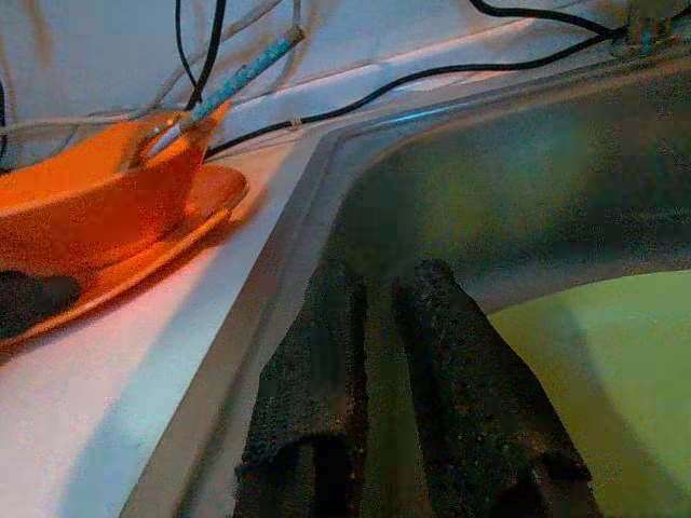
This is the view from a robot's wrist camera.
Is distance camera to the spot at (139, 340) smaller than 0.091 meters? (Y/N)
N
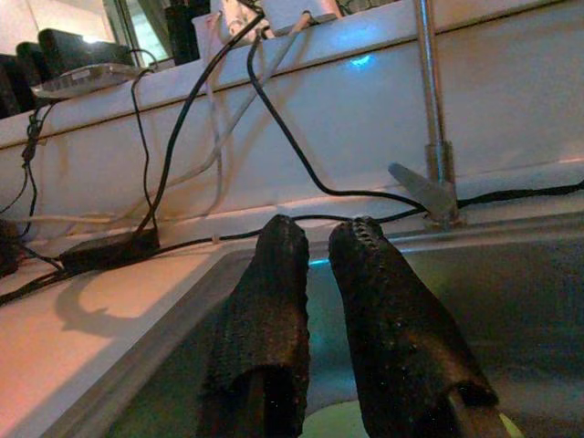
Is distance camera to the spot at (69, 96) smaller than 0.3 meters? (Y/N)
N
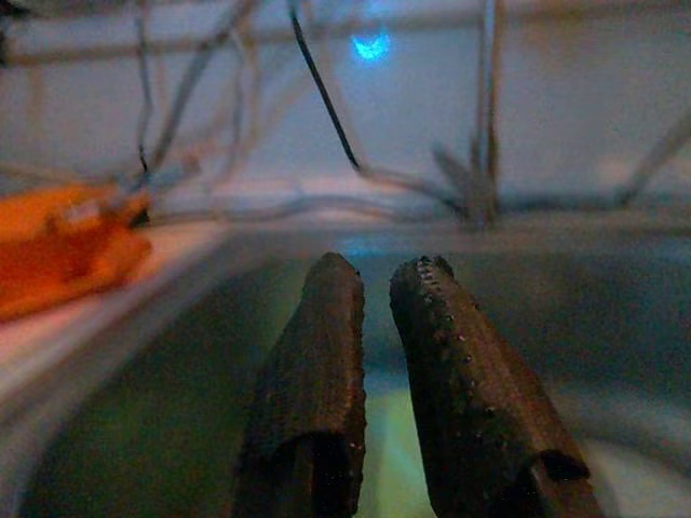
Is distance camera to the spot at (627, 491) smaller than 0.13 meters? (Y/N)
N
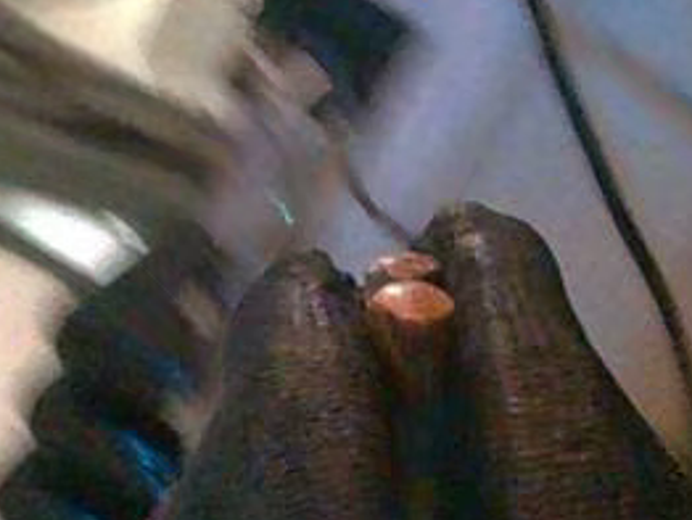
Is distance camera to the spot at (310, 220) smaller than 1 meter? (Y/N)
Y
